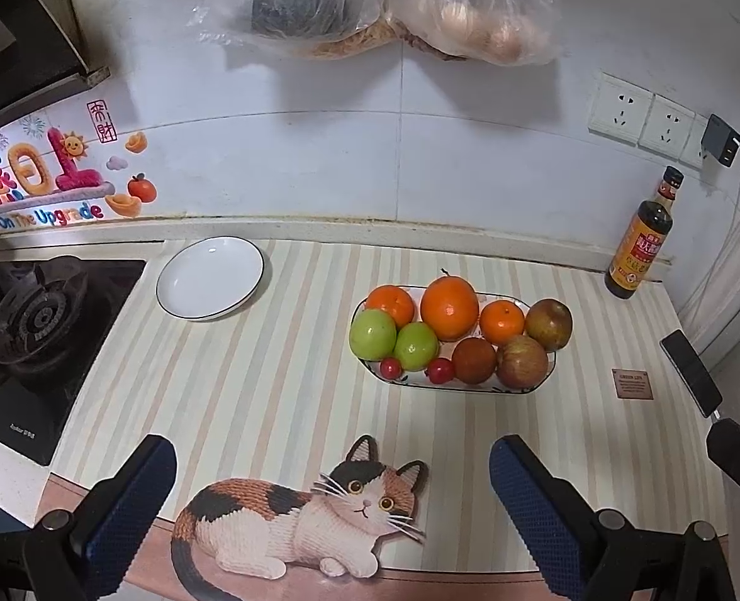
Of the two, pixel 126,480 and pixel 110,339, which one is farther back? pixel 110,339
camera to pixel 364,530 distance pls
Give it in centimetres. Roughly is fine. approximately 35 centimeters
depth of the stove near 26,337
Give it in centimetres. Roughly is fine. approximately 47 centimeters
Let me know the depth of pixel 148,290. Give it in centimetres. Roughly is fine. approximately 57 centimeters
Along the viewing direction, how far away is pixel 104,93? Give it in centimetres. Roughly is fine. approximately 43 centimeters
